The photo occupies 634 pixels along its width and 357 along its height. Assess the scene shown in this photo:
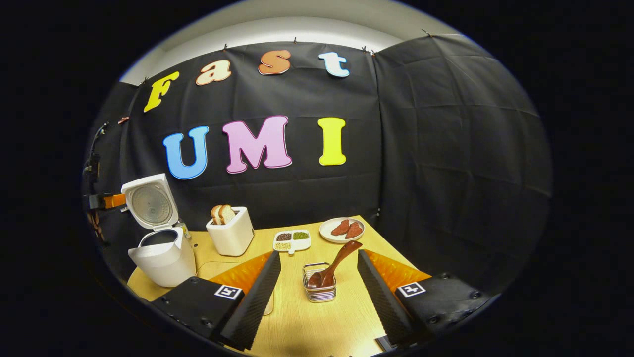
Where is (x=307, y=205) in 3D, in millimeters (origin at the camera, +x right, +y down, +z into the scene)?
(-59, 146, 914)

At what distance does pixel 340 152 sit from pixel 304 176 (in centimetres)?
26.6

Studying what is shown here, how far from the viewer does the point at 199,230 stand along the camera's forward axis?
72.3 centimetres

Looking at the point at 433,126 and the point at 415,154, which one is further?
the point at 415,154

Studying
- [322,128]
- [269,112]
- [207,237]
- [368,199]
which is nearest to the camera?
[207,237]

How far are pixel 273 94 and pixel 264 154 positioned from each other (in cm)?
39.6

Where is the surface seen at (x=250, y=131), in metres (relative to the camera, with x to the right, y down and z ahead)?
(-0.356, -0.309, 0.751)

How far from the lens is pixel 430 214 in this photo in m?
0.73

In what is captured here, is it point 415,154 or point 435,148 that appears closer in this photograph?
point 435,148

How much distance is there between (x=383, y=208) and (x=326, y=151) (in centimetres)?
59.3

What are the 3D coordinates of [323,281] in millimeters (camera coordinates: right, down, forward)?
(14, 255, 299)

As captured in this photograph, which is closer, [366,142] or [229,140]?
[229,140]

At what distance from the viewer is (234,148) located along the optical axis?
0.74 m

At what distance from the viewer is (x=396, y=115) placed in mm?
870

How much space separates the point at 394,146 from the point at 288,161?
2.231ft

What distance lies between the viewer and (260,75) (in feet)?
2.28

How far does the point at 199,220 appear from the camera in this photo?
725 mm

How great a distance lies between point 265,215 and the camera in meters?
0.85

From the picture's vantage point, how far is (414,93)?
2.343 ft

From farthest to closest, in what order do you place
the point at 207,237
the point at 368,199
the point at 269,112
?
the point at 368,199 > the point at 269,112 > the point at 207,237

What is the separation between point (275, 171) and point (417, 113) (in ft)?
3.06

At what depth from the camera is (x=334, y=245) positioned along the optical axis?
581 millimetres

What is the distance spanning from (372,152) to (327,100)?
1.566ft
